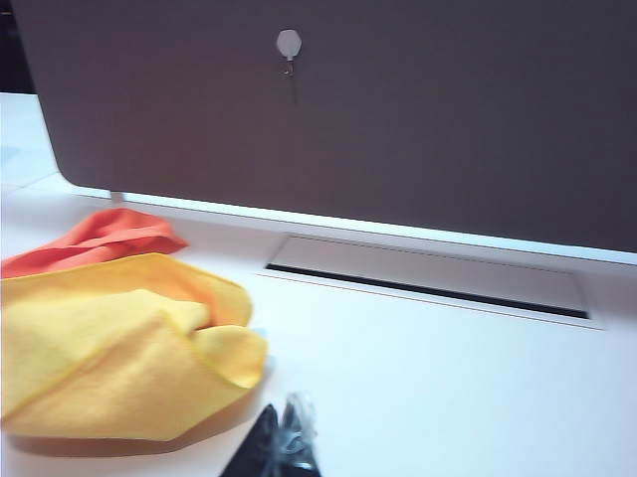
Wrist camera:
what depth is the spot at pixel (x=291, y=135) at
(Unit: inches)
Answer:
approx. 24.0 in
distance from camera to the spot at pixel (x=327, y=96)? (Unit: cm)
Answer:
approx. 57.1 cm
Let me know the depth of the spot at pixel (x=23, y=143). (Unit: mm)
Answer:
approx. 1034 mm
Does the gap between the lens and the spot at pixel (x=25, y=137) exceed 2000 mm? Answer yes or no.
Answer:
no
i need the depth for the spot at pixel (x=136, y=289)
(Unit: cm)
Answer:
approx. 43.8 cm
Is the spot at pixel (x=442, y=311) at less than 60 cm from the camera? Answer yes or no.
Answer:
yes
